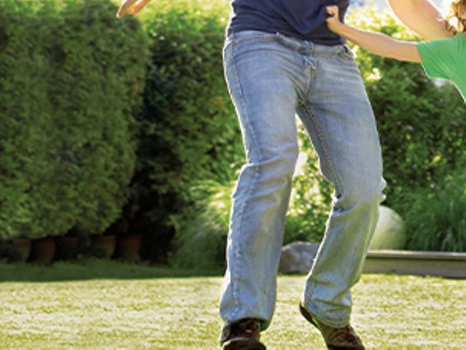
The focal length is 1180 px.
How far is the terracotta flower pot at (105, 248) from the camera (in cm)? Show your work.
Edge pixels: (90, 246), (116, 246)
Real size ~ 24.5 cm
Apparent size = 116 - 90 = 26 px
Depth = focal length * real size / apparent size = 1180 * 24.5 / 26 = 1111.9 cm
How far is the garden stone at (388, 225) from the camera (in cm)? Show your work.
Edge pixels: (386, 206), (386, 250)
Real size ~ 33.0 cm
Apparent size = 250 - 206 = 44 px
Depth = focal length * real size / apparent size = 1180 * 33.0 / 44 = 885.0 cm
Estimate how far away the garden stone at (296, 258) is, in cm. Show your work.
Edge pixels: (279, 257), (315, 257)
Real size ~ 26.5 cm
Apparent size = 315 - 279 = 36 px
Depth = focal length * real size / apparent size = 1180 * 26.5 / 36 = 868.6 cm
